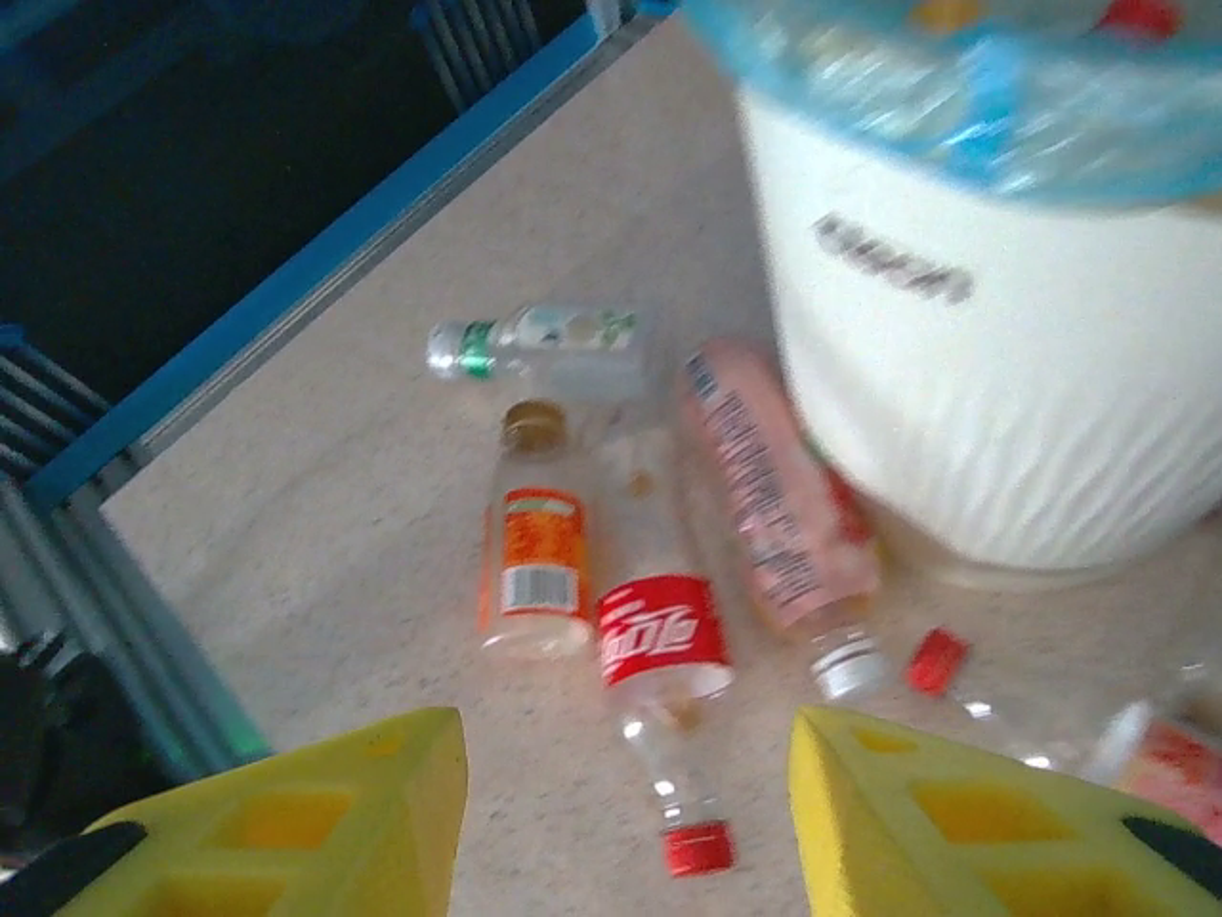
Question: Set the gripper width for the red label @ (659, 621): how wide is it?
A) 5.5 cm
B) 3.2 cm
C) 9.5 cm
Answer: A) 5.5 cm

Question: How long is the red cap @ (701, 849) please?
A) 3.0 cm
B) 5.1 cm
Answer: A) 3.0 cm

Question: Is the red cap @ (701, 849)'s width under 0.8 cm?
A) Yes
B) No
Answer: B) No

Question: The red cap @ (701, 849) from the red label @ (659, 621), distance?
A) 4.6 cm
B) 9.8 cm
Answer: B) 9.8 cm

